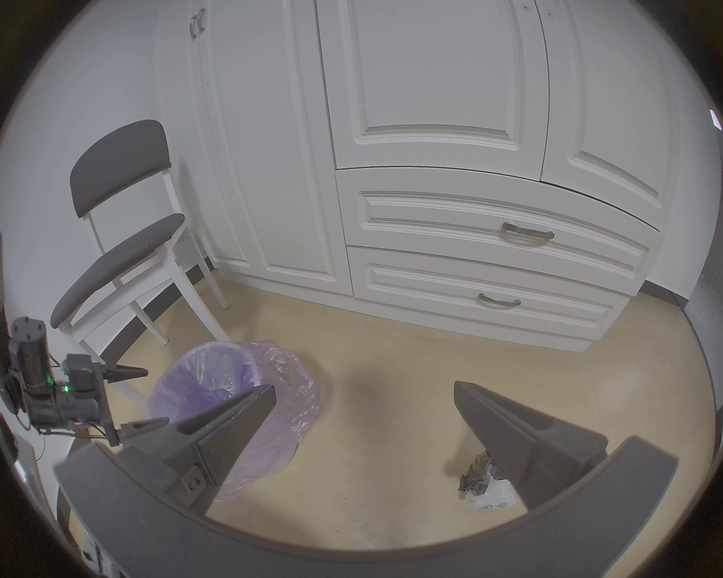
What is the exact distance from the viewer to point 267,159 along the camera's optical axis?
1.322 ft

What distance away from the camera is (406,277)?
0.490 metres

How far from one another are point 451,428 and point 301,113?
754 mm

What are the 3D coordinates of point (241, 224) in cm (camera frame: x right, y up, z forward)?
(-41.3, 22.4, 58.7)

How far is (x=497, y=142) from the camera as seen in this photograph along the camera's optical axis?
236 mm

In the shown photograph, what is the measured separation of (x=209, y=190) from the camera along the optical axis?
1.758 ft

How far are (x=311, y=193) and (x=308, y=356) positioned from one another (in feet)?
1.455

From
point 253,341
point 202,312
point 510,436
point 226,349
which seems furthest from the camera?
point 253,341

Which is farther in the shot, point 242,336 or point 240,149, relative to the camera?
point 242,336

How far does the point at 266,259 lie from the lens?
66.1cm

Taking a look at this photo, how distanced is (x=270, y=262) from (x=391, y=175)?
1.692 ft

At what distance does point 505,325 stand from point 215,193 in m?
1.015

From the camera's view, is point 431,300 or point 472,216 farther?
point 431,300

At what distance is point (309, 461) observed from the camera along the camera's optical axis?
32.7cm

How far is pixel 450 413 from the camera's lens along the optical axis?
1.252 ft

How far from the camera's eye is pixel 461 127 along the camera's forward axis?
24.6 centimetres

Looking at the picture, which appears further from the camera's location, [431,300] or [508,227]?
[431,300]

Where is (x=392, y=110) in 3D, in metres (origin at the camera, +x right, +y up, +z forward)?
(0.054, 0.315, 0.265)

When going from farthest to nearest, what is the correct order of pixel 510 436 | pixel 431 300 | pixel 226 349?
pixel 431 300 > pixel 226 349 > pixel 510 436

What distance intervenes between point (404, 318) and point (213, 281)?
742 mm

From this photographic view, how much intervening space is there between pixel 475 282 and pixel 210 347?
1.905 feet

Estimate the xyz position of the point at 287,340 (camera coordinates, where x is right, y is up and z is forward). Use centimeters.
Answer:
(-23.9, -16.4, 59.7)

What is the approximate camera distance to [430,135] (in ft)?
0.901
